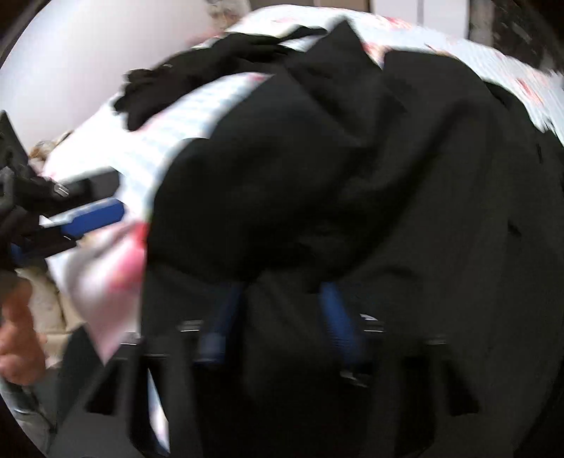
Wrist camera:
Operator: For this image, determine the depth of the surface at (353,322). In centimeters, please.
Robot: 7.7 cm.
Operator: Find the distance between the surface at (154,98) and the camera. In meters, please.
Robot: 0.305 m.
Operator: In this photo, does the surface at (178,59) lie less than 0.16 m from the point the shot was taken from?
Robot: No.
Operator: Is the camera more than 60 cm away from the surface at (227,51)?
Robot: No.
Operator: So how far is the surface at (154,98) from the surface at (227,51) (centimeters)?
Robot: 16.7 cm.
